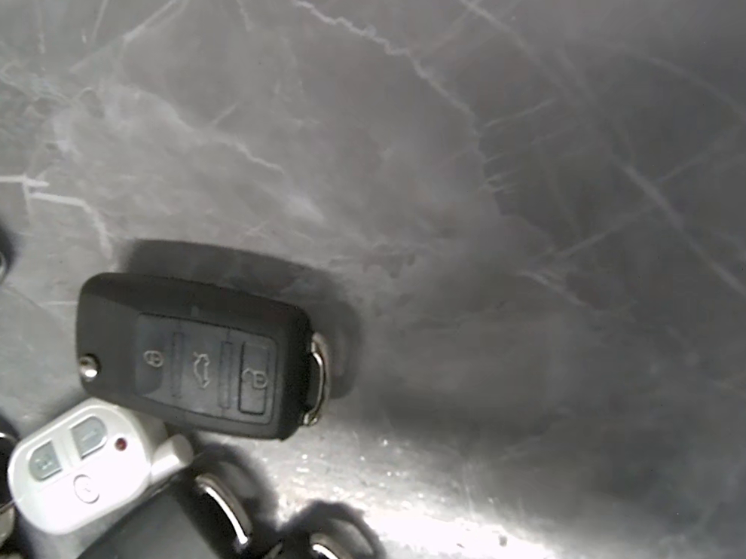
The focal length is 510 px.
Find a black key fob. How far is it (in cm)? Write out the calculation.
Pixel: (203, 354)
Endpoints: (76, 333), (328, 379)
Size in the image = √((328 - 76)² + (379 - 333)²) = 256 px
Actual size ≈ 6.8 cm
Depth = focal length · actual size / size in the image = 510 · 6.8 / 256 = 13.5 cm
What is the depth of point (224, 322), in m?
0.123
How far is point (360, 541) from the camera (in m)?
0.138
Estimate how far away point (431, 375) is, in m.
0.126
